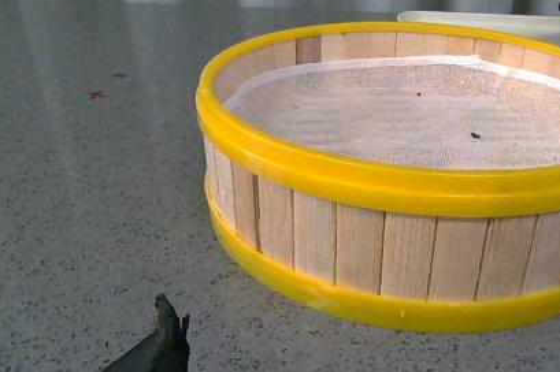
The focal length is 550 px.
sideways offset the yellow-rimmed wooden steamer basket at column 371, row 242 vs gripper Answer: For the yellow-rimmed wooden steamer basket at column 371, row 242: 0.5 cm left.
How much further along its pointing direction must the tool tip go to reach the level of the yellow-rimmed wooden steamer basket at column 371, row 242? Answer: The yellow-rimmed wooden steamer basket at column 371, row 242: 8.6 cm.
